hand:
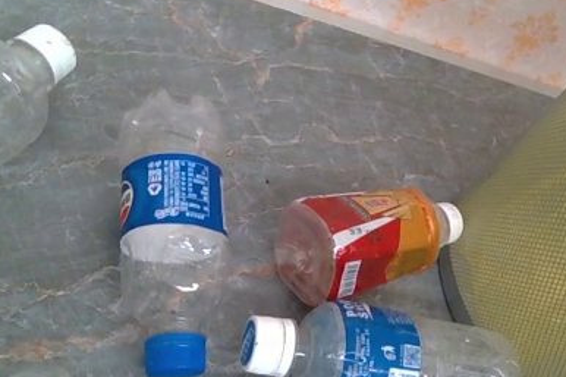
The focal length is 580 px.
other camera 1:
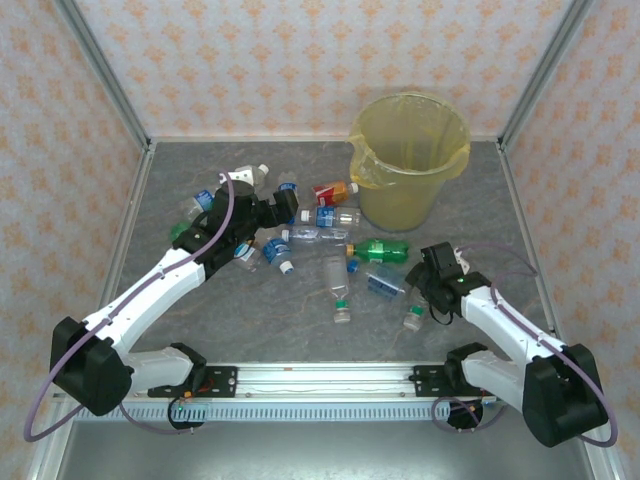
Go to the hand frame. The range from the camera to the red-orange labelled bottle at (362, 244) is 33.1 cm.
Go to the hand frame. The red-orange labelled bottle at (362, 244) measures 5.9 cm across.
